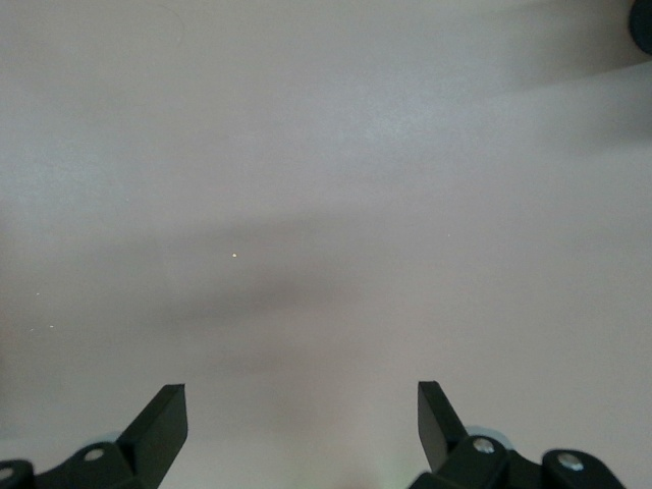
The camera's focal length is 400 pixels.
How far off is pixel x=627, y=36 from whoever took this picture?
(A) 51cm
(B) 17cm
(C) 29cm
A
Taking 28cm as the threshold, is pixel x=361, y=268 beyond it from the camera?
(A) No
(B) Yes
B
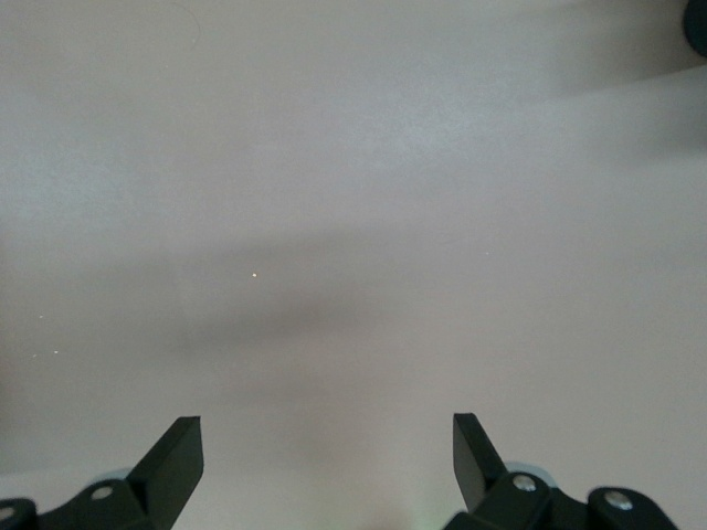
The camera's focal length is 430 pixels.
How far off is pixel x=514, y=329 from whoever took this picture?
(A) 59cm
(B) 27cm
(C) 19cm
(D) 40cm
A
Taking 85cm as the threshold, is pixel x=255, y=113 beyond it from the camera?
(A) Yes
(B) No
B
